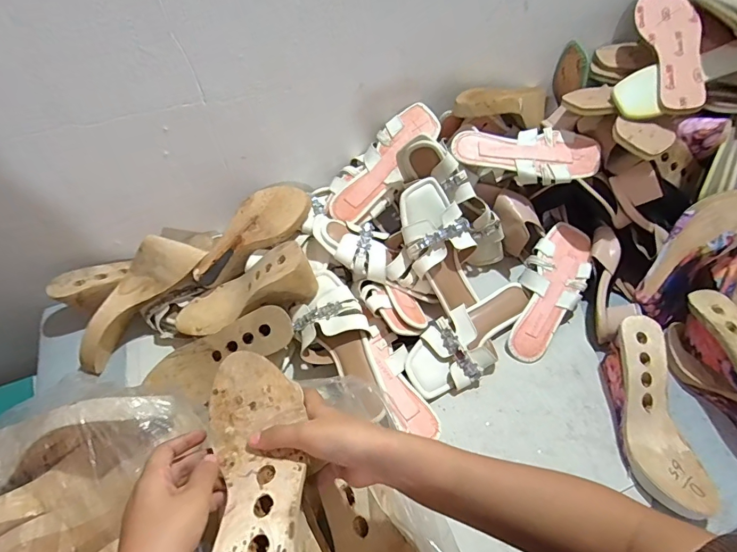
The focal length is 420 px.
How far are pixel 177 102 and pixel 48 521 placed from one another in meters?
0.489

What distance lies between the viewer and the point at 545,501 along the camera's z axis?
0.993 feet

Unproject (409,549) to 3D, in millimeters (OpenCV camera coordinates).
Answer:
(38, 252, 375)

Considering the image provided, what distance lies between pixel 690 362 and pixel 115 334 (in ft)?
2.802

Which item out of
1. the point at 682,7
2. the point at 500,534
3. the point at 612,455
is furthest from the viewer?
the point at 682,7

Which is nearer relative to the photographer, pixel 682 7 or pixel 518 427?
pixel 518 427

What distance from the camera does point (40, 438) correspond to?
0.412m

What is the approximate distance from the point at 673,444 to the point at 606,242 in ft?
1.001

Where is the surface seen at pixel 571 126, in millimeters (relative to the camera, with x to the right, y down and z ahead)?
(343, -251, 698)

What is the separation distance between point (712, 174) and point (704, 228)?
0.121 meters

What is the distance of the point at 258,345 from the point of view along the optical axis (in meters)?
0.546

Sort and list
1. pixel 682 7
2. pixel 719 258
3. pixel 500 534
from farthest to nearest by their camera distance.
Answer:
pixel 682 7 → pixel 719 258 → pixel 500 534

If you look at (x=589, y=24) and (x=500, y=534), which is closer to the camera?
(x=500, y=534)

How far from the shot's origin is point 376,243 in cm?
65.3

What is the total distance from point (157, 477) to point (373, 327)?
1.179 feet

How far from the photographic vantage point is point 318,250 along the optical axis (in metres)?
0.670

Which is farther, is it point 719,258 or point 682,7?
point 682,7

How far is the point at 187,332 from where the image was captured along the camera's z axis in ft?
2.086

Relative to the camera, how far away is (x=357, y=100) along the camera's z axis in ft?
2.214

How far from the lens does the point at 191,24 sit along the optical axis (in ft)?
1.758

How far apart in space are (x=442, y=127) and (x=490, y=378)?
0.409m

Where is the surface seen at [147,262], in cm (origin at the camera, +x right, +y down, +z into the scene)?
(-31.6, -1.7, 64.7)

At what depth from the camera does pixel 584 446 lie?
52.9 centimetres
